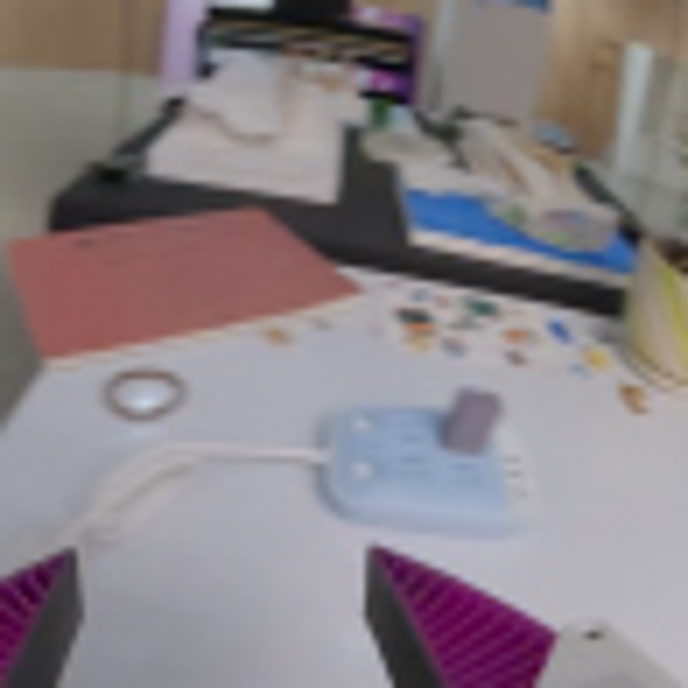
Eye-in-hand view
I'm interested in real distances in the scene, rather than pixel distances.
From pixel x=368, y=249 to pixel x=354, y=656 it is 679 millimeters.
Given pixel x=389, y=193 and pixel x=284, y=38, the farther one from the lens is pixel x=284, y=38.
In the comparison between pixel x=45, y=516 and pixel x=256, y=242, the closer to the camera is pixel x=45, y=516.
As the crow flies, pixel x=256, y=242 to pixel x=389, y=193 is 459 millimeters.
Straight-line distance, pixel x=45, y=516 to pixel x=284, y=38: 3747 millimeters.
